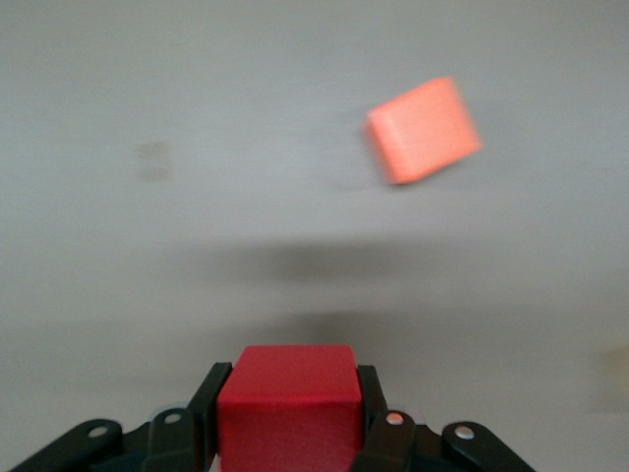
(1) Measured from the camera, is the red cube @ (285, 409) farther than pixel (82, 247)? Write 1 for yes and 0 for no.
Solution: 0
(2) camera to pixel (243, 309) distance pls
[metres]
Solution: 0.296 metres
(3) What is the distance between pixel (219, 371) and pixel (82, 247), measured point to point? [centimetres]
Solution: 20.5 centimetres
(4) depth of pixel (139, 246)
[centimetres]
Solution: 29.0 centimetres
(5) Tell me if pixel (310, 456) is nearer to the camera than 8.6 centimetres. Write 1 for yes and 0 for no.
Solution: 0
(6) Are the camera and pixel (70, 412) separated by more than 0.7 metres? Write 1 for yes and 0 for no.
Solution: 0
